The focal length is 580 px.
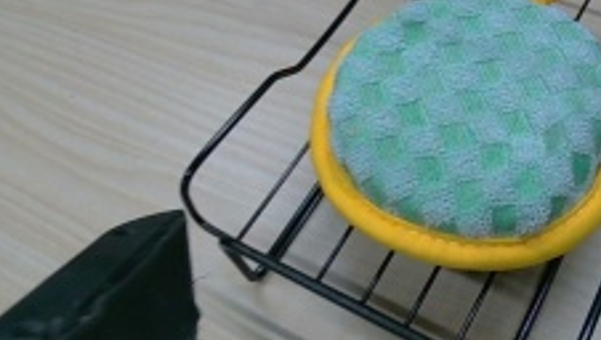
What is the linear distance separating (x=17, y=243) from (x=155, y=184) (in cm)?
6.7

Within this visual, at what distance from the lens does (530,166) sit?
177mm

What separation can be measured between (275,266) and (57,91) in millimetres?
198

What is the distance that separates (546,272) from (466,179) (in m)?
0.072

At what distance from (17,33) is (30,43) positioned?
0.048ft

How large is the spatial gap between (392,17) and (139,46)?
0.556 feet

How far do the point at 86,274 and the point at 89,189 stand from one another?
23.1 cm

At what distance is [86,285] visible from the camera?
0.074 meters

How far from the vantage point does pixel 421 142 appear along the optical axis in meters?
0.192

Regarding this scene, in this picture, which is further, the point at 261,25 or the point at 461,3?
the point at 261,25

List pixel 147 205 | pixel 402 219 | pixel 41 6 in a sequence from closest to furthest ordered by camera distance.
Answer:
pixel 402 219 < pixel 147 205 < pixel 41 6

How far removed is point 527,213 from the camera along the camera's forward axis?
0.569ft

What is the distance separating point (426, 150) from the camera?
190 mm

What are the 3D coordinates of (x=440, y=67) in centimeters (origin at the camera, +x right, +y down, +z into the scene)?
(5.1, -3.7, 20.8)

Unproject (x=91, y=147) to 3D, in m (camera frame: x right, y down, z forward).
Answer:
(-0.102, -0.011, 0.310)

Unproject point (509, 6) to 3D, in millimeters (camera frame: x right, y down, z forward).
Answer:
(83, -65, 223)

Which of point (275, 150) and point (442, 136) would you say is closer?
point (442, 136)

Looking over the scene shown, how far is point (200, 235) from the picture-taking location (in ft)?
0.878

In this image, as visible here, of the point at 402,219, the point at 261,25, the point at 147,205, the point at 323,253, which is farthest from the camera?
the point at 261,25

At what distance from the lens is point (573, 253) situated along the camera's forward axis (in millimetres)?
225

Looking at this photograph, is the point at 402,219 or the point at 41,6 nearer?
the point at 402,219

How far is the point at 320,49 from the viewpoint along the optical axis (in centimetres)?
29.5

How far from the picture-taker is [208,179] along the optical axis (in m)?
0.284
